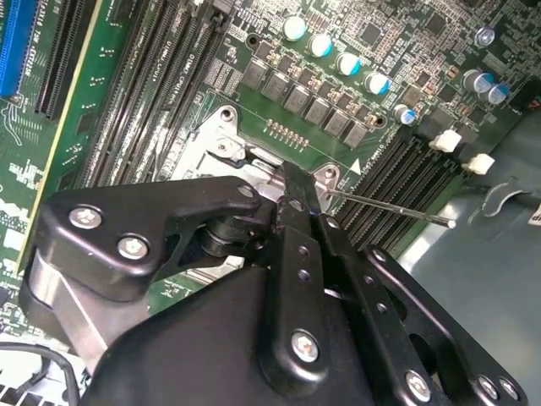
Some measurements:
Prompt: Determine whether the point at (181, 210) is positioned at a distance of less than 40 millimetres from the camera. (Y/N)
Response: N.

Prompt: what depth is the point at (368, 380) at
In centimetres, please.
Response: 7.2 centimetres.

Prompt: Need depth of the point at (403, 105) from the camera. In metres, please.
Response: 0.150 metres.

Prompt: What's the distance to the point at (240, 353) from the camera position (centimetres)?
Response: 6.4 centimetres.

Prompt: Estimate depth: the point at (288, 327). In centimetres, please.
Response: 6.6 centimetres.

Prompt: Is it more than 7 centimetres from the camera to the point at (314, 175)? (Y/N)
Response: Y.

